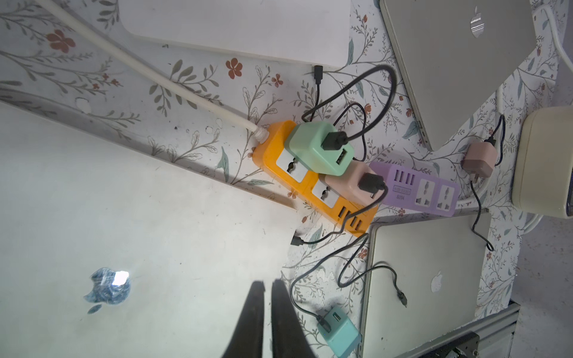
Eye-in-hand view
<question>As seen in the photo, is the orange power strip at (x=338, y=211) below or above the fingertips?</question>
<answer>The orange power strip at (x=338, y=211) appears above the fingertips in the photo.</answer>
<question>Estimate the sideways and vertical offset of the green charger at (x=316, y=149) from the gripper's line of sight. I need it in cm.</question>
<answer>3 centimetres to the right and 4 centimetres up should do it.</answer>
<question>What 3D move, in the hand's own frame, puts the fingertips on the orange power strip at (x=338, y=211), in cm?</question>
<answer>In the gripper frame, the offset from the fingertips to the orange power strip at (x=338, y=211) is 7 centimetres to the right, 4 centimetres down and 12 centimetres forward.</answer>
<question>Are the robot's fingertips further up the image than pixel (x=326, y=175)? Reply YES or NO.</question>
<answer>NO.</answer>
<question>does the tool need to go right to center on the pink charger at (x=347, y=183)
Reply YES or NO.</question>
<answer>YES</answer>
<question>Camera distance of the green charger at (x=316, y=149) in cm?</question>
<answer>Around 15 centimetres.</answer>
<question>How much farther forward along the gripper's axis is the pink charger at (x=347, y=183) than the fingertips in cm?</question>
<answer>9 centimetres or so.</answer>
